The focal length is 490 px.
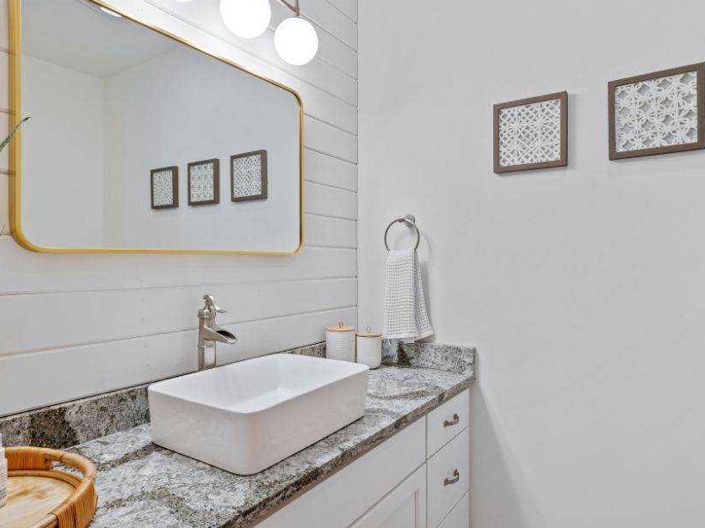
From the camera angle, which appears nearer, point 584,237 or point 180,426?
point 180,426

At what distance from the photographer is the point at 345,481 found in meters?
1.04

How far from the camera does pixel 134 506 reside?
2.66 ft

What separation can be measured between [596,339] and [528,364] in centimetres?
23

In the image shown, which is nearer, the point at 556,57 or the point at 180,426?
the point at 180,426

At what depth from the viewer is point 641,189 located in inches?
54.6

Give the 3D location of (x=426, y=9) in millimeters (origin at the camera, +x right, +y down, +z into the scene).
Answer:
(270, -923, 1761)

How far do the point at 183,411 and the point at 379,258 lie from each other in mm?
1033

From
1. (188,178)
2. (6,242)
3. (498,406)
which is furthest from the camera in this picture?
(498,406)

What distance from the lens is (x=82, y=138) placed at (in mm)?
1081

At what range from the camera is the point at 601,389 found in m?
1.45

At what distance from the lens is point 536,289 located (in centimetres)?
155

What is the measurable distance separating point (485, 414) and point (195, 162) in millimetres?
1218

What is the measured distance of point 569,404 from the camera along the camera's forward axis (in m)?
1.50

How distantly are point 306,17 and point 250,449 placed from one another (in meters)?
1.42

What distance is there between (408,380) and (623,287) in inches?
27.9

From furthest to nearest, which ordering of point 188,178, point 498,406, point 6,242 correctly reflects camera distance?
point 498,406 > point 188,178 > point 6,242

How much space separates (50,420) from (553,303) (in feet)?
4.45

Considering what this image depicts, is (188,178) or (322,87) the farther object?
(322,87)

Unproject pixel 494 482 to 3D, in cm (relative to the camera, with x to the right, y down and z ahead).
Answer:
(48, 74, 162)

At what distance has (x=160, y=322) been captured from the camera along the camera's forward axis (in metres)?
1.23

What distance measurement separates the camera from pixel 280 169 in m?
1.57

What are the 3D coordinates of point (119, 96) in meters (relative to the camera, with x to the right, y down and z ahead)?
(-0.54, -0.39, 1.16)
